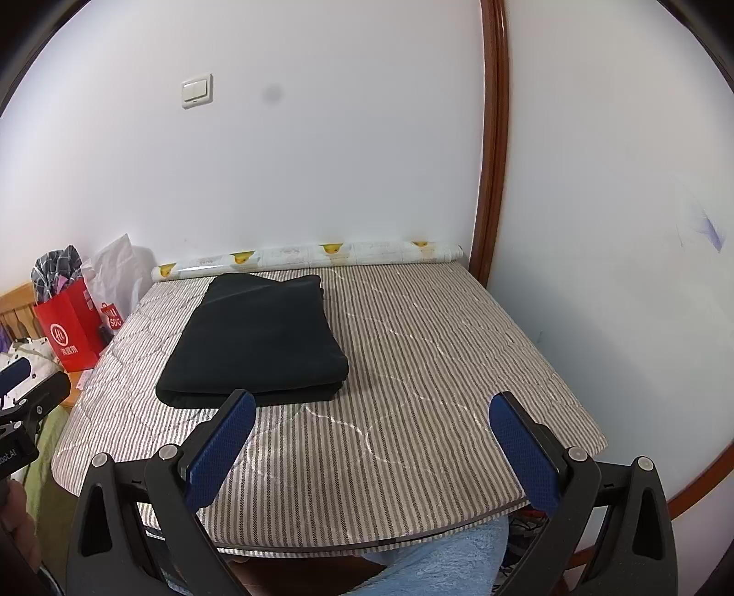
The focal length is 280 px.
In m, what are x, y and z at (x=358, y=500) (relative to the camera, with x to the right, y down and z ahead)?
(-0.015, 0.207, 0.270)

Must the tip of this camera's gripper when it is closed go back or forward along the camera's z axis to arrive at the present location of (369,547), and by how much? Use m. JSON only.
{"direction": "forward", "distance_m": 0.102}

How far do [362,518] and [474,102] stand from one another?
860 mm

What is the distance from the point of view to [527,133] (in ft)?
1.61

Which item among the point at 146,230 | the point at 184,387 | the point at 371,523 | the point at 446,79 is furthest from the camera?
the point at 146,230

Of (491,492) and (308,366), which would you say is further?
(308,366)

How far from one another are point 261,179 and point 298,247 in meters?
0.21

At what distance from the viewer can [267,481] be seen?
0.920 feet

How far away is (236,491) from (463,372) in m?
0.38

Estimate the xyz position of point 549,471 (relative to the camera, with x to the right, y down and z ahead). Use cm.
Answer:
(5.3, 4.7, 6.3)

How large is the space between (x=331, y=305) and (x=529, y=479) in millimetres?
533

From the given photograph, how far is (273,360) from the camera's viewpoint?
15.07 inches

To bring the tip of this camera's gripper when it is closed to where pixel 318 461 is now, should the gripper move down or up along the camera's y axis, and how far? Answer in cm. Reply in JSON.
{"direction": "down", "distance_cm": 14.0}

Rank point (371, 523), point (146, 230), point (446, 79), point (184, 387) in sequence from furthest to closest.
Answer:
point (146, 230)
point (446, 79)
point (184, 387)
point (371, 523)

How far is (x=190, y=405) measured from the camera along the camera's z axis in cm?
33.4

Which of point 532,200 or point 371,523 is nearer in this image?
point 371,523

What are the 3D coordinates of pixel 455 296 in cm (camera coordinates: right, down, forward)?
(18.8, -4.1, 62.5)

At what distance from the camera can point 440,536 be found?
248 mm

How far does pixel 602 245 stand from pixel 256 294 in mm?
655

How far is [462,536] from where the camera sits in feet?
0.82

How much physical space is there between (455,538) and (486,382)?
25.1 centimetres

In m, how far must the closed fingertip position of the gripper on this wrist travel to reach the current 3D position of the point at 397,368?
0.33

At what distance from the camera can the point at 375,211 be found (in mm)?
698

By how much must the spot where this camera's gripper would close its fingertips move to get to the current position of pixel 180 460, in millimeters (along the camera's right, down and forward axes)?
(-58, 7, -66)

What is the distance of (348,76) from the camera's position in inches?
19.26

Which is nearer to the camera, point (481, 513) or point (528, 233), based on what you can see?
point (481, 513)

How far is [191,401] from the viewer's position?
1.097ft
